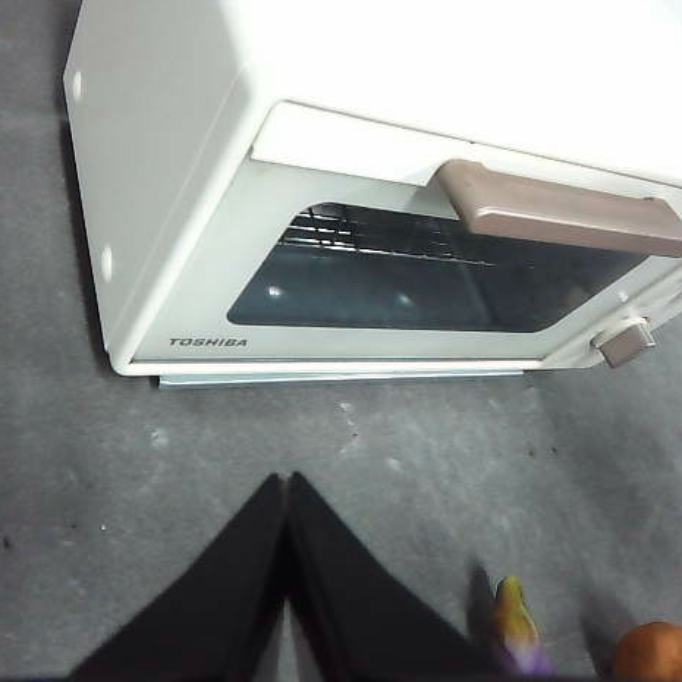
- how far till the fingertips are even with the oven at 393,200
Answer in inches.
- That'd be 6.0 in.
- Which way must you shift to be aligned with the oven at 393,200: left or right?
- Right.
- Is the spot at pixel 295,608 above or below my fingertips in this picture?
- In the picture, the spot at pixel 295,608 is below the fingertips.
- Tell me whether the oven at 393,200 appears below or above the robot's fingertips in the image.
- The oven at 393,200 appears above the robot's fingertips in the image.
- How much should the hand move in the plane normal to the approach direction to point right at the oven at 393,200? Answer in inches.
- Move 1.6 in to the right and 1.1 in up.
